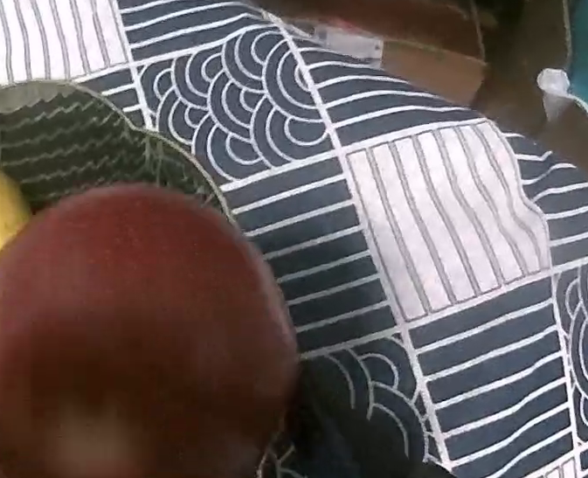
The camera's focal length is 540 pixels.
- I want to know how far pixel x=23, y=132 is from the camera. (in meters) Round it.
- 0.21 meters
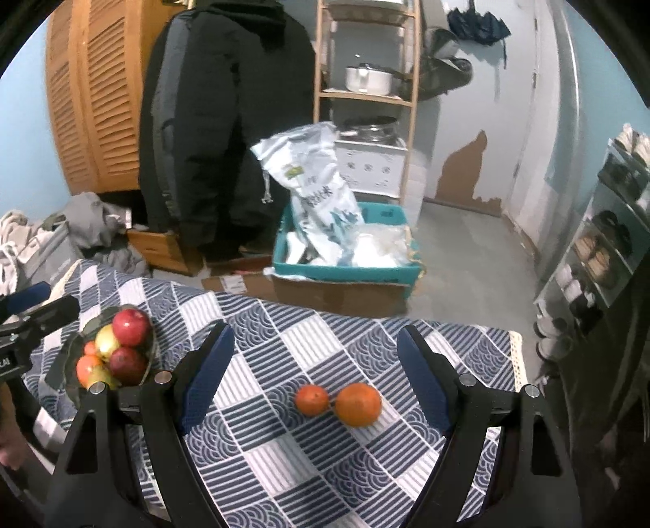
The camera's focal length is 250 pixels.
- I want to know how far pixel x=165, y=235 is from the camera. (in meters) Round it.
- 0.84 meters
